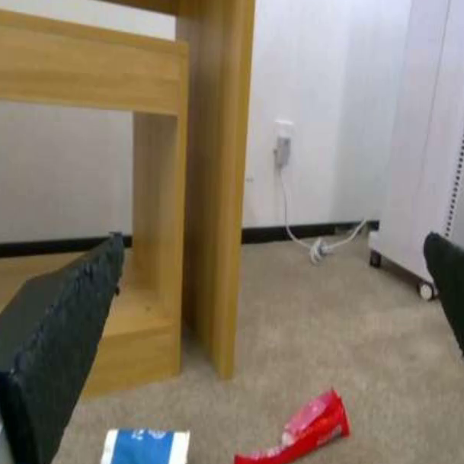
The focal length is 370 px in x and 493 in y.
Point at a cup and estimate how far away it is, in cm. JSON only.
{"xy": [142, 461], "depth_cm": 53.4}
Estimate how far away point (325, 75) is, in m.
1.508
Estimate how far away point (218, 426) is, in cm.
70.3
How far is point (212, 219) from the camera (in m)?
0.766
